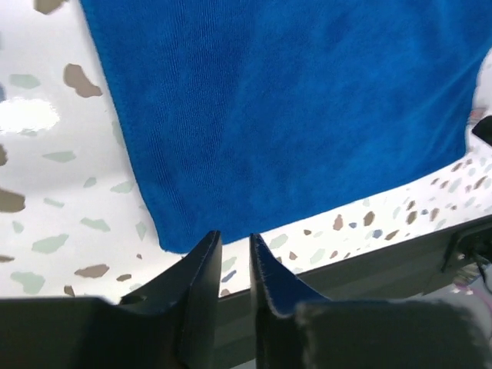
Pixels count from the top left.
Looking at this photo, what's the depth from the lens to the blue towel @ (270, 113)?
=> 20.2cm
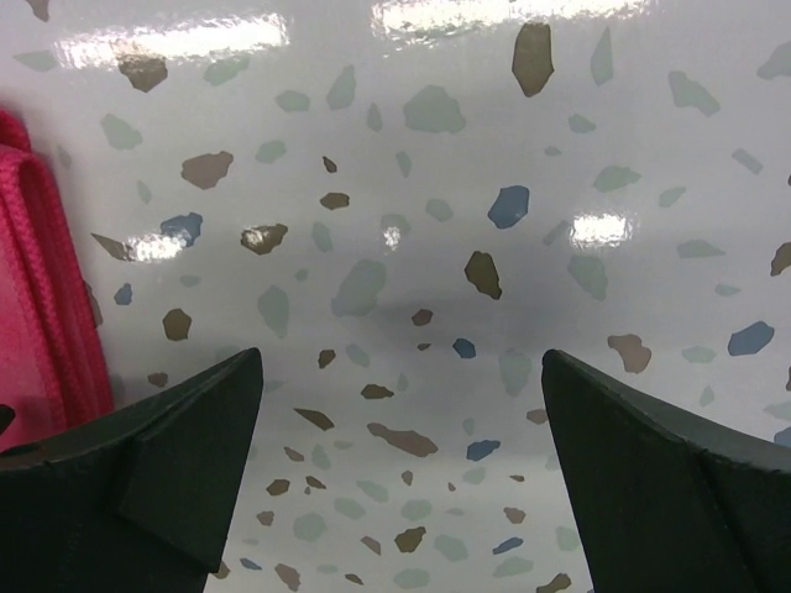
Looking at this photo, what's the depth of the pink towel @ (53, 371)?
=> 19.7cm
